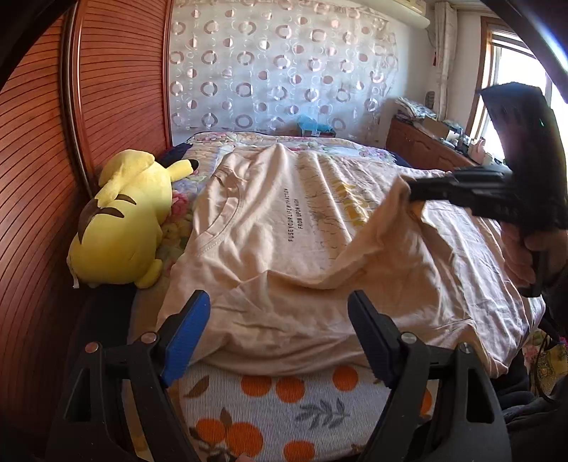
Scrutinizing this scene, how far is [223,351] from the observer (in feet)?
0.433

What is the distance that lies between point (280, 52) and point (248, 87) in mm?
430

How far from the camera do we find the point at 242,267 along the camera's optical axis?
184mm

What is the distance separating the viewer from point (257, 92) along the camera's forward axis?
1.619 m

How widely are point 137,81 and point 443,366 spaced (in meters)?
1.024

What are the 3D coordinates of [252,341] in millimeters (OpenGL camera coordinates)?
(-17, -67, -135)

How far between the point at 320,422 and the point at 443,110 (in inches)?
97.01

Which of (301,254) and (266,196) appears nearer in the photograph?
(301,254)

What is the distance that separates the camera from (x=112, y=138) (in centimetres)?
50.0

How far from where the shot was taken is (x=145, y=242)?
1.320 ft

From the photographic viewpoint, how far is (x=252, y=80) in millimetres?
1535

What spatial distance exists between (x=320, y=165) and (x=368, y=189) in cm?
9.6

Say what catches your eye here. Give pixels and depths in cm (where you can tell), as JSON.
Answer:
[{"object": "yellow plush toy", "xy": [124, 220], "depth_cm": 35.2}, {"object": "orange-print sheet", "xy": [277, 409], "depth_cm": 11.1}, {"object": "pale peach T-shirt", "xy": [284, 220], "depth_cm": 24.3}, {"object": "cluttered wooden cabinet", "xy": [426, 142], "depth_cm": 146.1}, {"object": "wooden slatted wardrobe", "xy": [46, 178]}]

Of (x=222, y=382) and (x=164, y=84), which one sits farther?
(x=164, y=84)

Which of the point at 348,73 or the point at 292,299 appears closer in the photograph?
the point at 292,299

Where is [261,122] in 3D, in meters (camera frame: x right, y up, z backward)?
(-0.157, 1.067, -1.821)

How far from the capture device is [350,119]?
182.8 centimetres

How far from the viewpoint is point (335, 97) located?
1.691 metres
